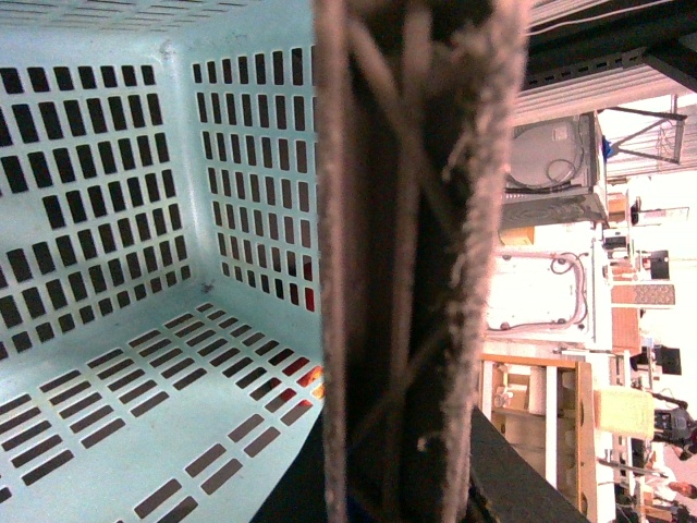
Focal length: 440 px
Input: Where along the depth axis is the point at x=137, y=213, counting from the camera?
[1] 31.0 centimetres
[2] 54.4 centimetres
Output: [1] 31.0 centimetres
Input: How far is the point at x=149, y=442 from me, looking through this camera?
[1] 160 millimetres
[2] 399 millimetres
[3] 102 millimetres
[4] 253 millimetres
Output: [4] 253 millimetres
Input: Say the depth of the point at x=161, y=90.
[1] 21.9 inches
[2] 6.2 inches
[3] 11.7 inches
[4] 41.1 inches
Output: [3] 11.7 inches
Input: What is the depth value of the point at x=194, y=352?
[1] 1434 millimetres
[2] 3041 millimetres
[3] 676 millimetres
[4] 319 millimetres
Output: [4] 319 millimetres
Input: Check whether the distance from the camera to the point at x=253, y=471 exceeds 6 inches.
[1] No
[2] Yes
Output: [2] Yes
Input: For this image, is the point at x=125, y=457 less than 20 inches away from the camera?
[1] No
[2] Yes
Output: [2] Yes
